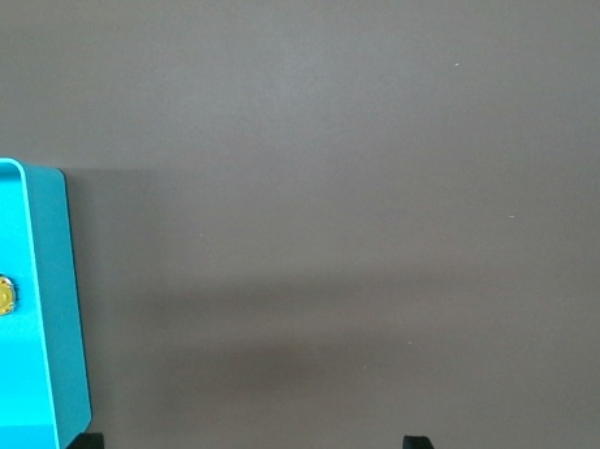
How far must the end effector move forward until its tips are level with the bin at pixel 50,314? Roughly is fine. 33 centimeters
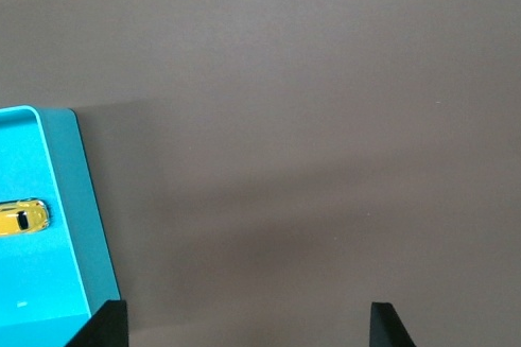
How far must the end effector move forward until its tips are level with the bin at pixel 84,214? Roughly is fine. 37 centimeters
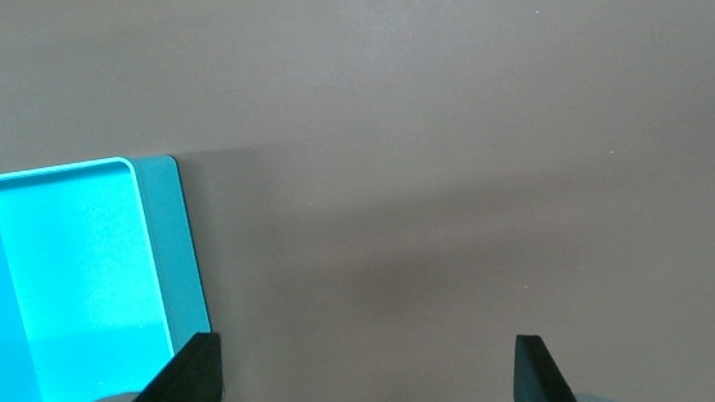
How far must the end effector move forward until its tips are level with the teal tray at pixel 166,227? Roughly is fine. 35 centimeters
